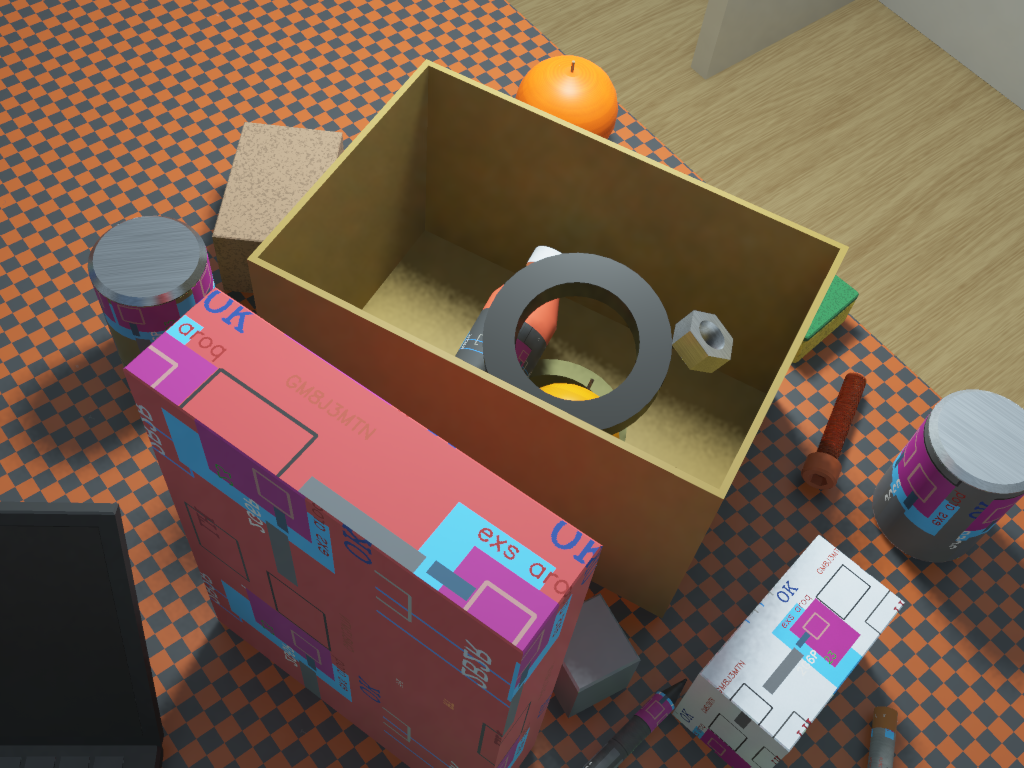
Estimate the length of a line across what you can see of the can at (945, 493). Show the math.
Actual size ~ 12.4 cm
Edges: (903, 551), (1014, 403)
Size in pixels = sqrt((1014 - 903)**2 + (551 - 403)**2) = 185 px
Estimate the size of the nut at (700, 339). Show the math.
Actual size ~ 3.6 cm
Edges: (684, 318), (720, 366)
Size in pixels = sqrt((720 - 684)**2 + (366 - 318)**2) = 60 px
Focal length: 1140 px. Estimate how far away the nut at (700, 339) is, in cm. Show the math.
Distance = focal length * actual size / size in pixels = 1140 * 3.6 / 60 = 68.4 cm
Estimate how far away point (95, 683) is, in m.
0.621
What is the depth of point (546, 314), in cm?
75.4
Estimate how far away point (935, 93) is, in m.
2.163
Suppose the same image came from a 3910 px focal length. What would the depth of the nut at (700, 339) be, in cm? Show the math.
Distance = focal length * actual size / size in pixels = 3910 * 3.6 / 60 = 234.6 cm
